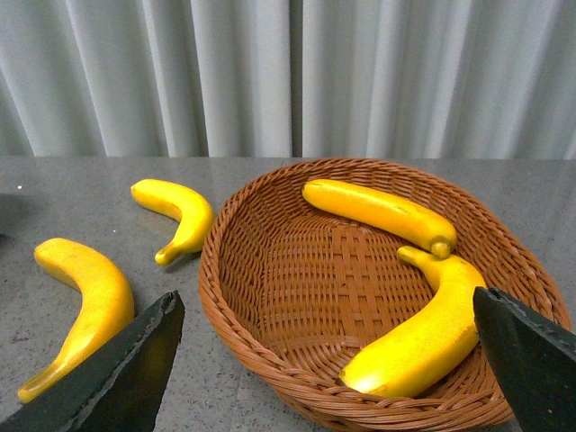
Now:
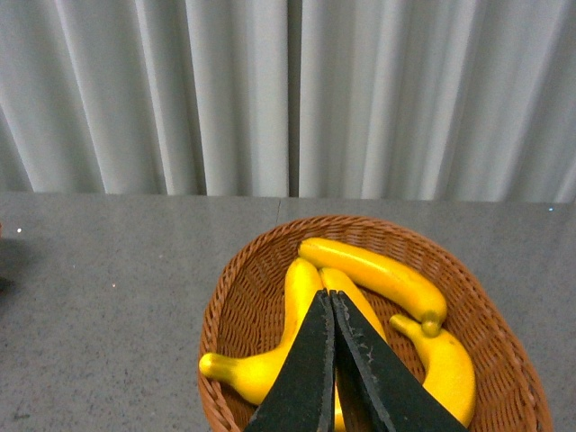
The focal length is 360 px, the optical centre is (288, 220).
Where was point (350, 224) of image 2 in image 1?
[355, 166]
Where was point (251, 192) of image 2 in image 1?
[254, 153]
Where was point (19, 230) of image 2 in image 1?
[19, 187]
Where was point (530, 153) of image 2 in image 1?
[539, 108]
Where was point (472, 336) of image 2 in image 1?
[483, 259]
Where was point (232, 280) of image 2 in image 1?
[234, 211]
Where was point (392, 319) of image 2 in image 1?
[399, 250]
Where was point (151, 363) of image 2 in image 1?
[152, 294]
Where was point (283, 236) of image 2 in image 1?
[287, 177]
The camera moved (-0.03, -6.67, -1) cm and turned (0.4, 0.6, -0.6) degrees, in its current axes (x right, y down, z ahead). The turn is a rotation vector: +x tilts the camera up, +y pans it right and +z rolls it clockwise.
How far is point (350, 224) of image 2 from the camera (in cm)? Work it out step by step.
In image 1: (355, 166)
Lens distortion: small
Without the rotation = (355, 166) rotated by (-0.4, -0.6, 0.6) degrees = (352, 169)
Parallax in y = 169 - 224 = -55 px
Pixels from centre = 169 - 220 = -51 px
Depth = (focal length * move down - pixels from centre * move ahead) / parallax = (360 * (-6.67) - (-51) * (-1)) / (-55) = (-2401.2 - 51) / (-55) = -2452.2 / (-55) = 44.6 cm
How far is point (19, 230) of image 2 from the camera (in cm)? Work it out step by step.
In image 1: (19, 187)
Lens distortion: small
Without the rotation = (19, 187) rotated by (-0.4, -0.6, 0.6) degrees = (14, 186)
Parallax in y = 186 - 230 = -44 px
Pixels from centre = 186 - 220 = -34 px
Depth = (focal length * move down - pixels from centre * move ahead) / parallax = (360 * (-6.67) - (-34) * (-1)) / (-44) = (-2401.2 - 34) / (-44) = -2435.2 / (-44) = 55.3 cm
